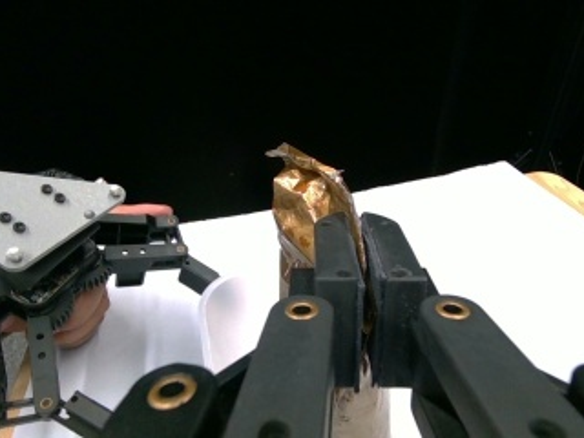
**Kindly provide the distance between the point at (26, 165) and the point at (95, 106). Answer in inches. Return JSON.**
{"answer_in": 10.4}

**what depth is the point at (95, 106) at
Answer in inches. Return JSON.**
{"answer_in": 41.6}

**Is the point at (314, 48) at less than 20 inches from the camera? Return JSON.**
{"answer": false}

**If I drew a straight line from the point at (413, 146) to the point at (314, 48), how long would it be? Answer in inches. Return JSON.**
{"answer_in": 18.6}

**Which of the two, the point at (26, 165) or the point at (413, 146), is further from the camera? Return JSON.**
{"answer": "point at (413, 146)"}

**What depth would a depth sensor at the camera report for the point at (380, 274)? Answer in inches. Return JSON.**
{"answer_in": 3.1}

